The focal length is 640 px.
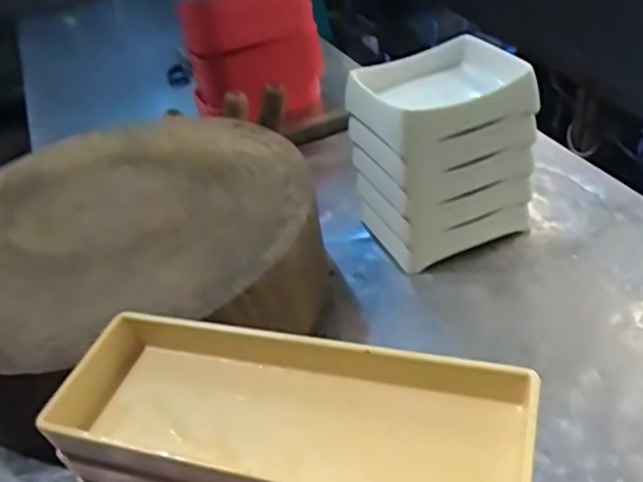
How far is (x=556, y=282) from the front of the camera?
64.2cm

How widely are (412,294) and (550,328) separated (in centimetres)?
13.6

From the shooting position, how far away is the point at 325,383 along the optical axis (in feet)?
1.31

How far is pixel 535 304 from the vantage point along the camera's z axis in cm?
62.4

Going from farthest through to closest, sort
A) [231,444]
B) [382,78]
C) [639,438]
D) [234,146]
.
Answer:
[234,146] > [382,78] > [639,438] > [231,444]

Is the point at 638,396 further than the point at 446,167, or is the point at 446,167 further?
the point at 446,167

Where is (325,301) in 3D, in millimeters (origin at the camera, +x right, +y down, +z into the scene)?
(4, 62, 653)

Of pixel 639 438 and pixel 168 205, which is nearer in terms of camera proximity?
pixel 639 438

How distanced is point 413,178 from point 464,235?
0.349 feet

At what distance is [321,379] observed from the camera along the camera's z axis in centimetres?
40.2

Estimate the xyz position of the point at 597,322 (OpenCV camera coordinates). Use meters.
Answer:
(0.255, 0.075, 0.591)

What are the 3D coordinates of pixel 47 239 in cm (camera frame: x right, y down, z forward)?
(-27.8, -0.1, 64.9)

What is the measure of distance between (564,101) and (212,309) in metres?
1.37

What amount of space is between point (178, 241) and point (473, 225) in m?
0.30

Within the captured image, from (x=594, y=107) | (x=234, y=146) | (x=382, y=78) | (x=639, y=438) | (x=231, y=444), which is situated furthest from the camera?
(x=594, y=107)

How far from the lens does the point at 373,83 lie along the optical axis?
2.127ft

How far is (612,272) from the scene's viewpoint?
63.9 centimetres

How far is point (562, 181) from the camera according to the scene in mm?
766

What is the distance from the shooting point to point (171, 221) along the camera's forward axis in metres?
0.61

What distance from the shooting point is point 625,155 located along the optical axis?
4.899 feet

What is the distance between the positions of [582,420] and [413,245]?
0.747ft

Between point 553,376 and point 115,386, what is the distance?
0.36 metres

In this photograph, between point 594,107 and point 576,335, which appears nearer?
point 576,335
